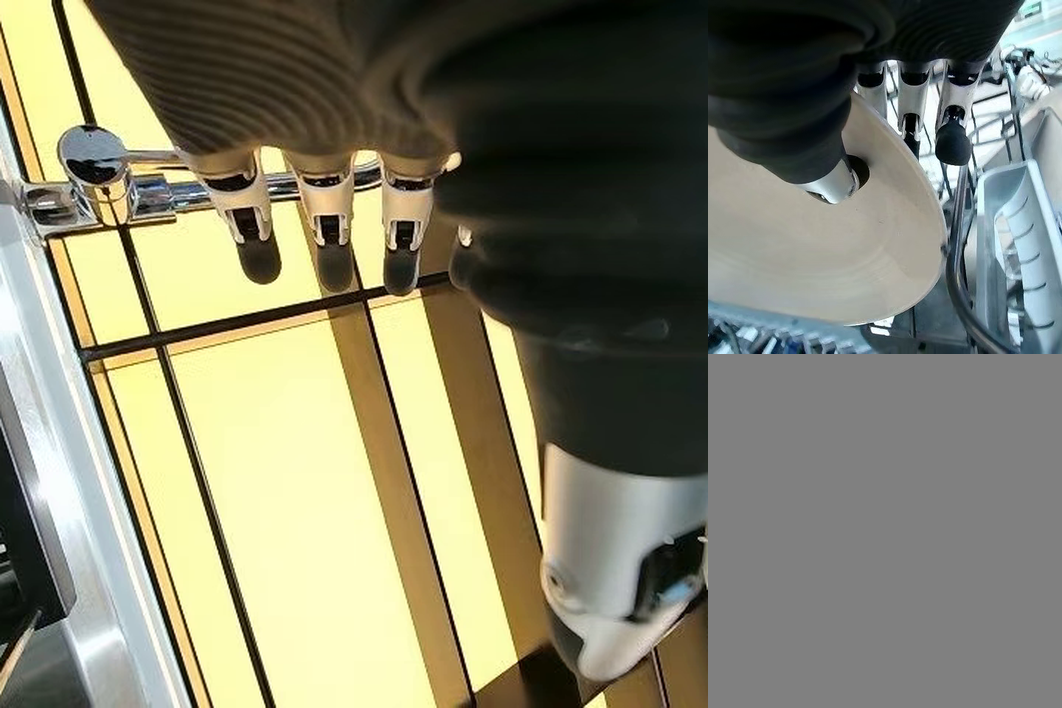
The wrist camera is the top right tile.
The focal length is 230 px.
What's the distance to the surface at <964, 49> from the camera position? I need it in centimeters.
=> Maybe 8 cm.
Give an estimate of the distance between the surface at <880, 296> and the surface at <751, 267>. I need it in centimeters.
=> They're about 11 cm apart.
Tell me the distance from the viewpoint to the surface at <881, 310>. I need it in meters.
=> 0.18 m, roughly.
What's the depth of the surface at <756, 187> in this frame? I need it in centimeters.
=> Depth: 16 cm.
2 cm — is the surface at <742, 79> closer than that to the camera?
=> nope
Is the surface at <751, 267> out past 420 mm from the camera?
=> nope
